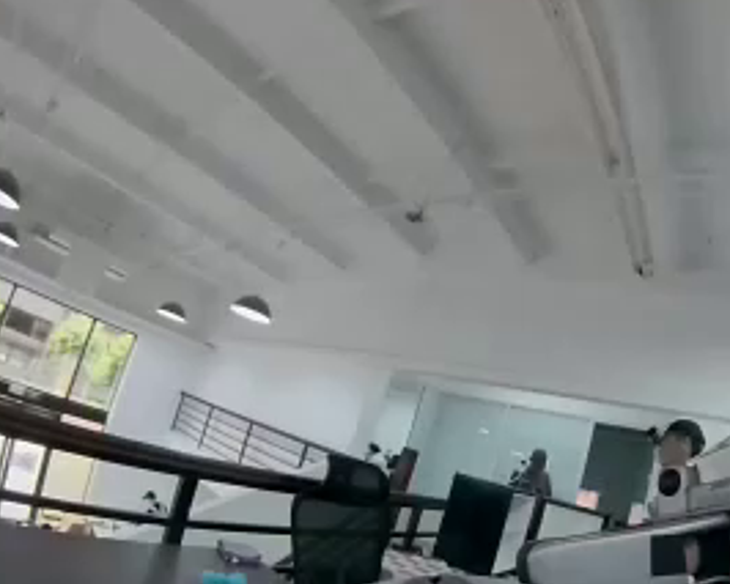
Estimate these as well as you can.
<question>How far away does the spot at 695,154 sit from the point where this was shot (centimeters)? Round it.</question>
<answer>It's about 191 cm away.</answer>
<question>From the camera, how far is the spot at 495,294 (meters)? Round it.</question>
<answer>Somewhere near 3.92 m.</answer>
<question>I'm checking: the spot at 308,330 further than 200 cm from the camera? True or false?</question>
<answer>true</answer>
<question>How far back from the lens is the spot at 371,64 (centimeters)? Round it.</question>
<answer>About 260 cm.</answer>
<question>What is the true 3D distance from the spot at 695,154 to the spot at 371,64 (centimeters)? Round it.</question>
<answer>202 cm or so.</answer>
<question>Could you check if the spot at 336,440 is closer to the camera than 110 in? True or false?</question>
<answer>false</answer>
